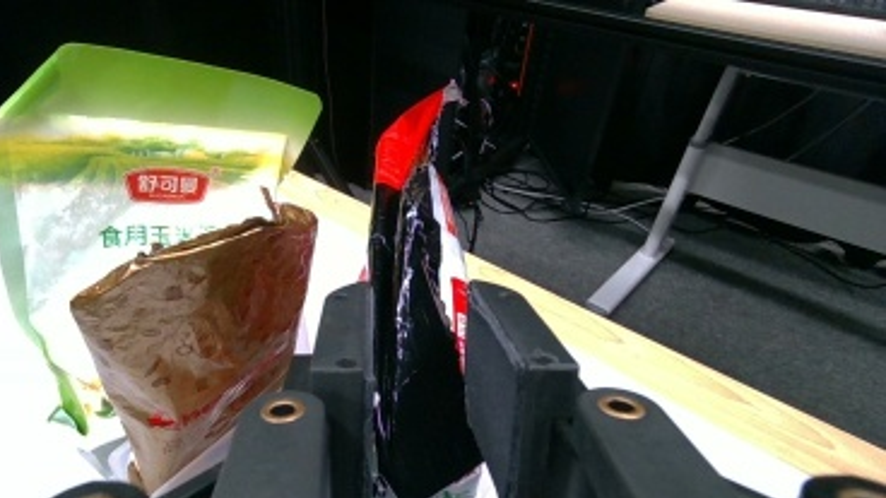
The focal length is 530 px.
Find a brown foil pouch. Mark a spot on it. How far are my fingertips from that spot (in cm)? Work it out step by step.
Where the fingertips would meet: at (416, 319), depth ≈ 11.2 cm
Brown foil pouch: at (188, 313), depth ≈ 16.9 cm
Ahead = object depth − fingertip depth = 16.9 − 11.2 = 5.7 cm
Right of the fingertips ≈ -6.9 cm
Down from the fingertips ≈ 0.2 cm
Distance = √(ahead² + right² + down²) = √(5.7² + (-6.9)² + 0.2²) = 9.0 cm
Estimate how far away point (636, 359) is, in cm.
40.0
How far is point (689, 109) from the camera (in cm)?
176.5
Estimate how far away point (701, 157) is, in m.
1.419
